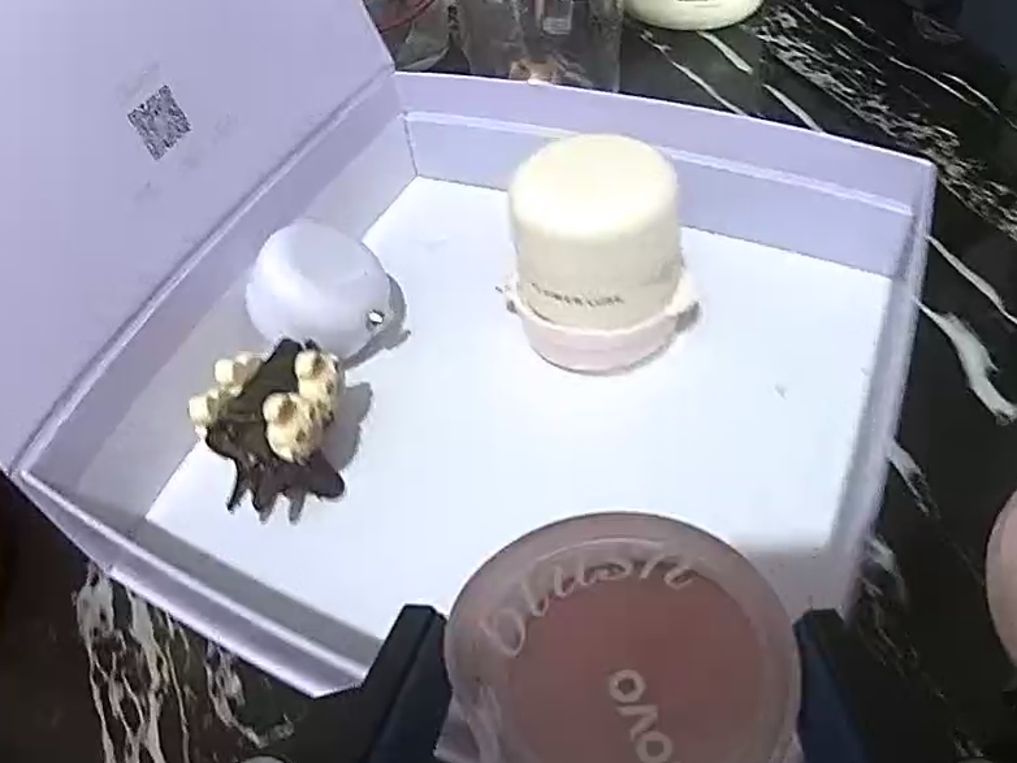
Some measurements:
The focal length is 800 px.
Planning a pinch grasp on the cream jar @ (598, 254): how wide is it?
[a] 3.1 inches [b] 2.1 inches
b
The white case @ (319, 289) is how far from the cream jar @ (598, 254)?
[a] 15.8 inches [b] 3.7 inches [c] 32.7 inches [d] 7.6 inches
b
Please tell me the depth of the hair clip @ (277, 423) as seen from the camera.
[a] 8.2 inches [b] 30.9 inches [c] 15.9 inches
a
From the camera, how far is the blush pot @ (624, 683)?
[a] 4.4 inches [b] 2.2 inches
a
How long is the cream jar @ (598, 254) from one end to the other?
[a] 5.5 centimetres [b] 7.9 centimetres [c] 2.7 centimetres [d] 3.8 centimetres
b
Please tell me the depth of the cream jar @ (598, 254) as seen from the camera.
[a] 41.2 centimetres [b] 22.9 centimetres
b
